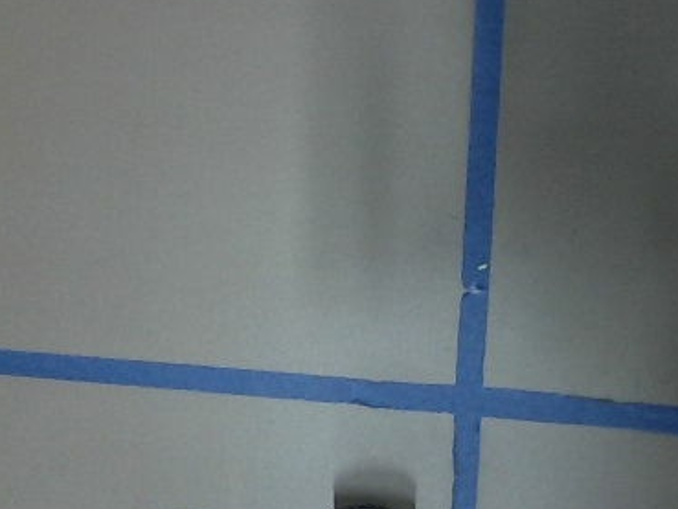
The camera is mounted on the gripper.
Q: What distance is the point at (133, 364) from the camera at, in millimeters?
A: Approximately 340 mm.
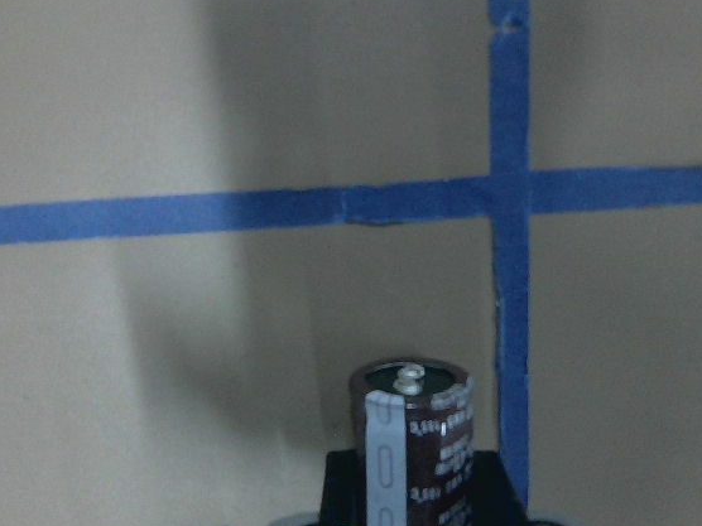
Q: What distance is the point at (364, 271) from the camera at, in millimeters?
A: Approximately 157 mm.
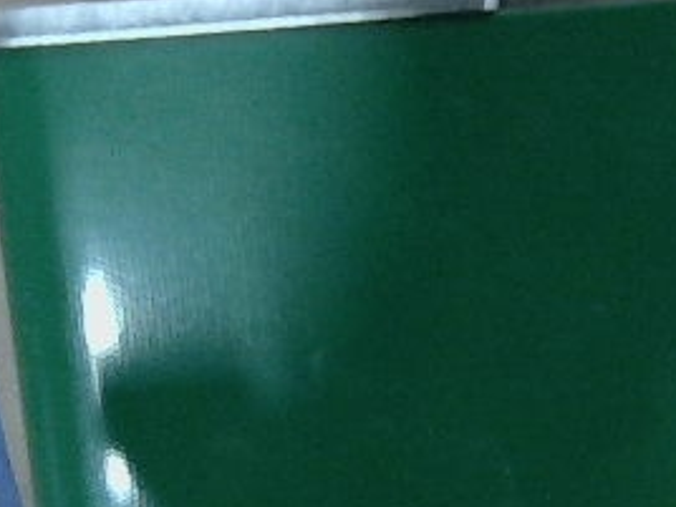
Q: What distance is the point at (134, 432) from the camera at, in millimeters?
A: Approximately 189 mm.
